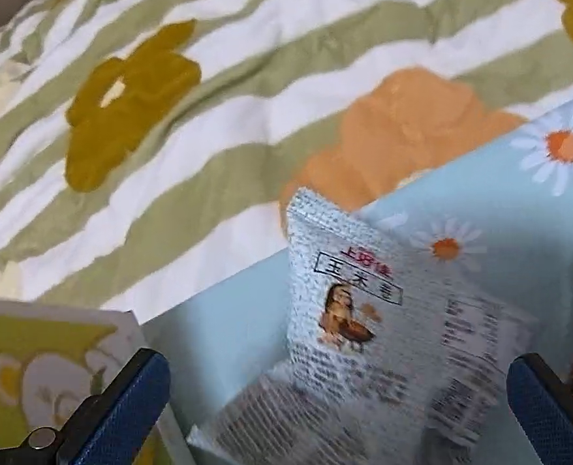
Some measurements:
ok so the spot at pixel (555, 379) and the yellow-green box @ (34, 364), which one is further away from the camera in this shot
1: the spot at pixel (555, 379)
2: the yellow-green box @ (34, 364)
2
Which is nearest the camera out of the spot at pixel (123, 105) and the spot at pixel (44, 368)?
1: the spot at pixel (123, 105)
2: the spot at pixel (44, 368)
2
Estimate the camera's range to the silver-white snack packet @ (374, 338).
1: 0.25 m
2: 0.08 m
3: 0.17 m
4: 0.12 m
4
